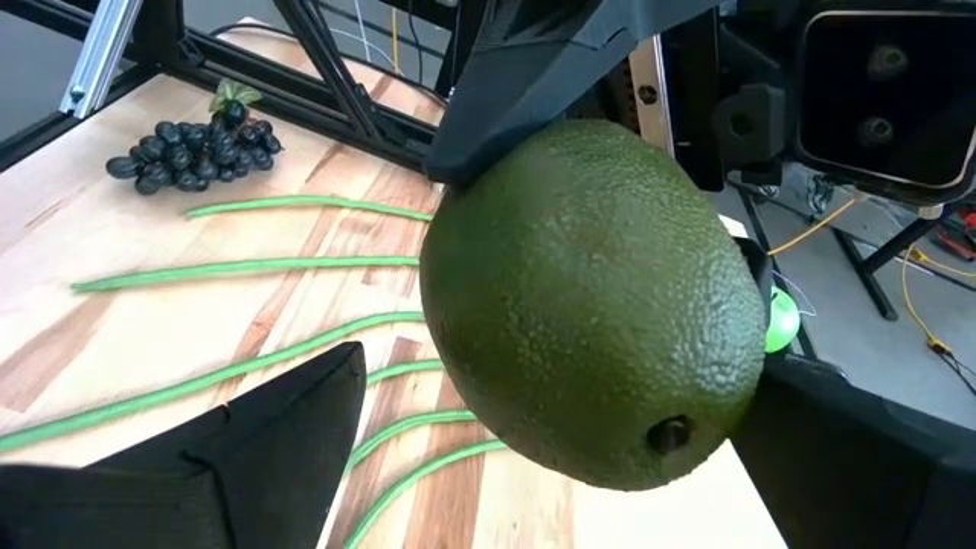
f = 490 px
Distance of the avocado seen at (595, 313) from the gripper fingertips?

40 millimeters

